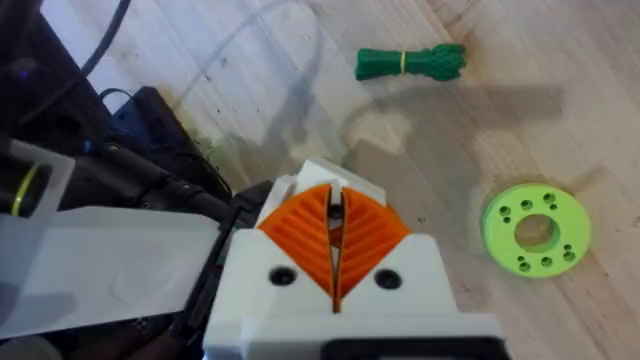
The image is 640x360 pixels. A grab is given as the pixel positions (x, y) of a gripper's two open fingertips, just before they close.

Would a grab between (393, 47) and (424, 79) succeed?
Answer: No

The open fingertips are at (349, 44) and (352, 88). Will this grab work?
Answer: No

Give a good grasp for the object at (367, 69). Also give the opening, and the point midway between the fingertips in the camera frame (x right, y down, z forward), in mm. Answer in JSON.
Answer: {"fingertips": [[409, 39], [409, 86]], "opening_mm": 42, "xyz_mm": [79, -105, 342]}

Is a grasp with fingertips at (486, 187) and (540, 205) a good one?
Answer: No

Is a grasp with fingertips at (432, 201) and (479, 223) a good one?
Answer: No

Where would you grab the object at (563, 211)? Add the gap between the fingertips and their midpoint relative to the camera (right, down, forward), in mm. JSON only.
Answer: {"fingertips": [[481, 257], [528, 228]], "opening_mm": 52, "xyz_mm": [175, 67, 355]}

